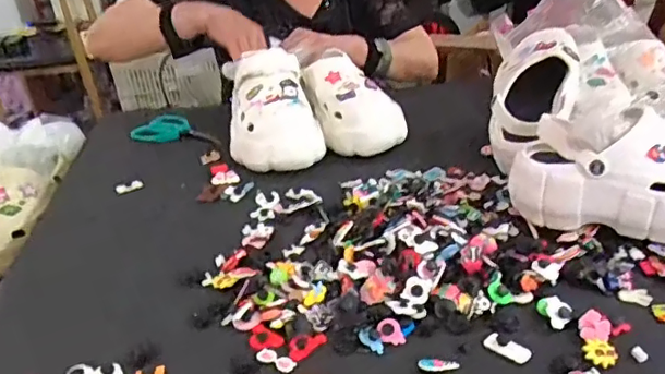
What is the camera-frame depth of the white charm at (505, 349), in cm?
53.2
